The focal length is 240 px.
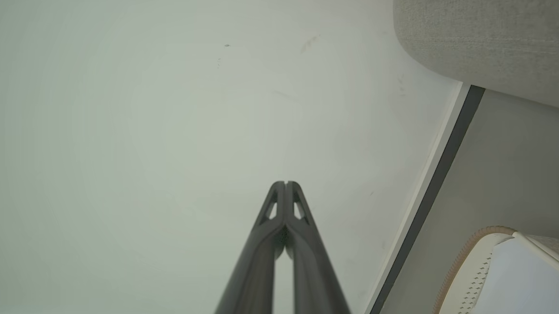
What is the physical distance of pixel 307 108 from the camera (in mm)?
549

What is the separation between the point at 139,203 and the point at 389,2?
0.764 m

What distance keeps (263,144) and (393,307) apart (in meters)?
0.769

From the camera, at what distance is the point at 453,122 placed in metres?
0.560

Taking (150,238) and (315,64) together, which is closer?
(315,64)

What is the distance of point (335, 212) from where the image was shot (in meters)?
0.673

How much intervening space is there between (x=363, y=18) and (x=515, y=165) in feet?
1.423

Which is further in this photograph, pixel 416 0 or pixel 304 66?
pixel 304 66

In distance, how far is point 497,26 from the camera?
0.598 ft

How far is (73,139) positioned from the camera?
1.841ft

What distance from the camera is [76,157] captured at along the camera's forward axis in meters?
0.579

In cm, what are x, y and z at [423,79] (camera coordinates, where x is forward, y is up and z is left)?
(52.9, 17.6, -32.7)

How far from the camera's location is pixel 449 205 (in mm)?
609

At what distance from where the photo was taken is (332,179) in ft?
2.059

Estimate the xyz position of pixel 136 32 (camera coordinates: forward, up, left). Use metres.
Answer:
(0.477, 0.244, 0.284)

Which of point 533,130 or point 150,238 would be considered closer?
point 533,130

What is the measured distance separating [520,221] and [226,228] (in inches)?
27.47

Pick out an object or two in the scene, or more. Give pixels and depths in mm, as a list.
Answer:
- seat (501,44): 186 mm
- basket (467,270): 402 mm
